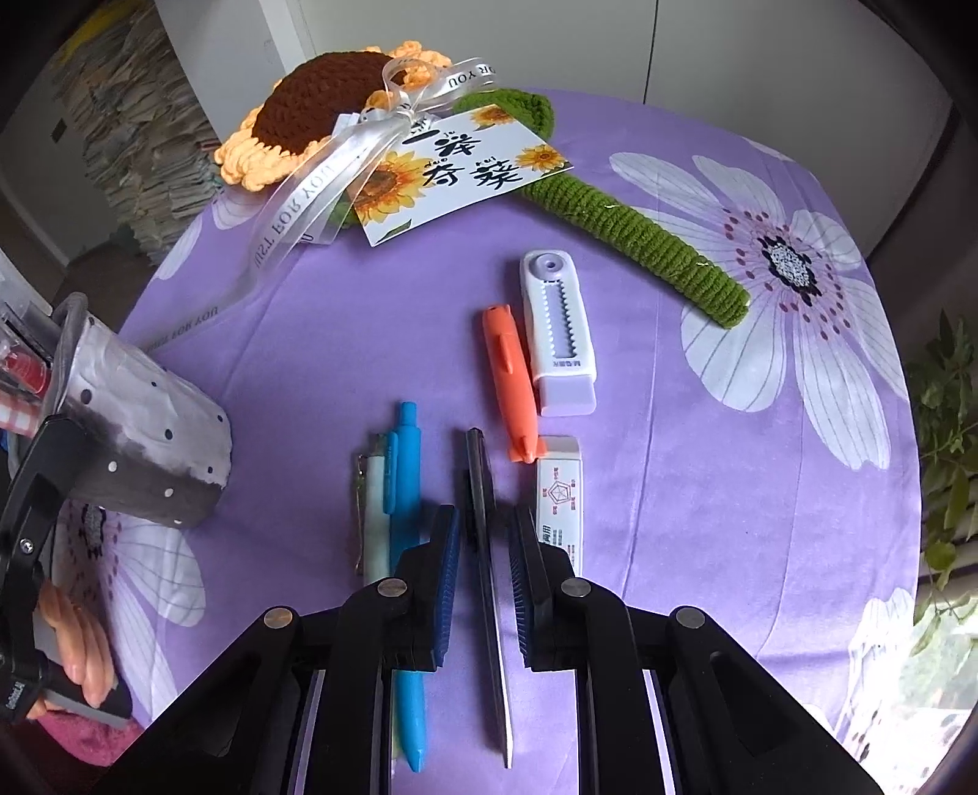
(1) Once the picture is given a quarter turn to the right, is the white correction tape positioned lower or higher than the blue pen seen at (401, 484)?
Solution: lower
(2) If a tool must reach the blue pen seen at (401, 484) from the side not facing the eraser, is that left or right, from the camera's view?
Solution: left
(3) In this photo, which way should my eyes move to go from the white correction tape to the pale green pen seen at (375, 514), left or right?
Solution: left
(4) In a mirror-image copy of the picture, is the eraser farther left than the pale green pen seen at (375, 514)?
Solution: yes
